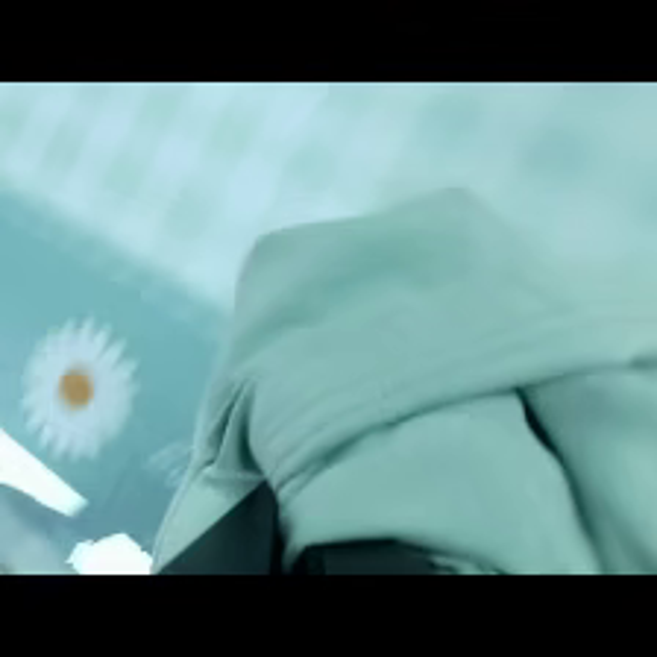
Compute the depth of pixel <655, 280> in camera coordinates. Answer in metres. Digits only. 0.408
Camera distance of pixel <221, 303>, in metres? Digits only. 0.528
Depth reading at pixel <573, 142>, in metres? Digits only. 0.437
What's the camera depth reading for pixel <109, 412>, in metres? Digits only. 0.562
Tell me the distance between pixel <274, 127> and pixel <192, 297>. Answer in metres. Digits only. 0.148
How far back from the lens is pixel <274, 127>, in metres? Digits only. 0.525
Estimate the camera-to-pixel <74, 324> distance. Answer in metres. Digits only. 0.583
